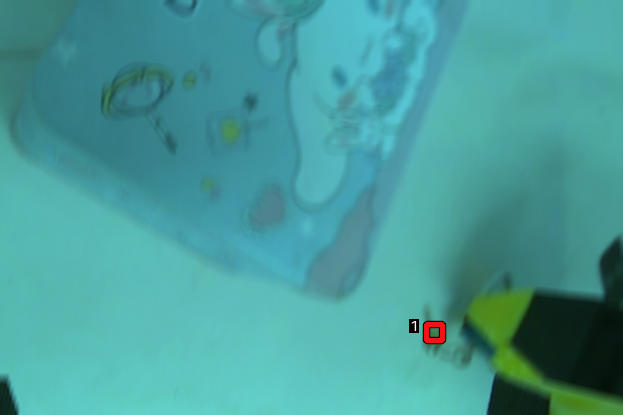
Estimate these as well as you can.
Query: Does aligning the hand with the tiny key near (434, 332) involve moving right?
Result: Yes.
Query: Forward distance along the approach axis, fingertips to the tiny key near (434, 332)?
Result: 185 mm.
